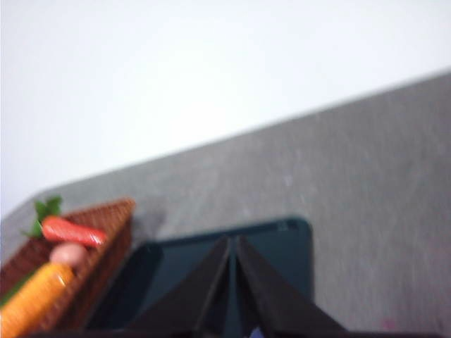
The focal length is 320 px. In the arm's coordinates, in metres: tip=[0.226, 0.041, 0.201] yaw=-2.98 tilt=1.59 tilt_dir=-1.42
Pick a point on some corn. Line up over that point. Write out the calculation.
Corn: pixel (32, 300)
Going straight down, the gripper lands: below the picture
Offset right in the picture ≈ -0.314 m
Offset up in the picture ≈ 0.211 m
Picture right, in the arm's axes = (cos(yaw), sin(yaw)) = (cos(-2.98), sin(-2.98)) = (-0.987, -0.161)
Picture up, in the arm's axes = (-sin(yaw), cos(yaw)) = (0.161, -0.987)
Move = offset right × picture right + offset up × picture up = -0.314 × (-0.987, -0.161) + 0.211 × (0.161, -0.987) = (0.344, -0.158) m
New position = tip + move = (0.226, 0.041) + (0.344, -0.158) = (0.570, -0.117) m
Distance to move = √(0.344² + (-0.158)²) = 0.379 m
Lined up already (within 0.02 m)? 0.379 ≥ 0.02, so no
